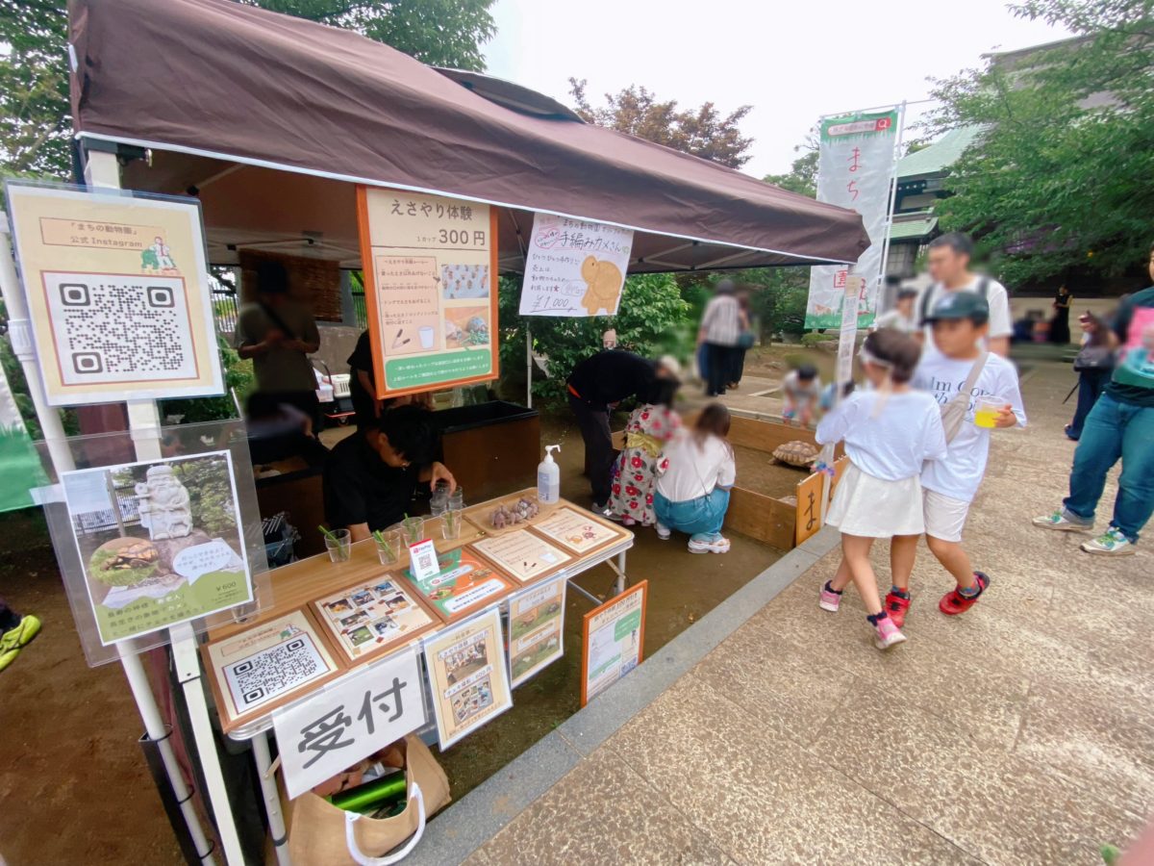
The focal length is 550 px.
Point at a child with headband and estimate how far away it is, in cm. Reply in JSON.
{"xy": [879, 469], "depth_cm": 241.2}
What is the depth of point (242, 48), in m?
3.561
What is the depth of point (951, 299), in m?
1.625
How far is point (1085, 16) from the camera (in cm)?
194.2
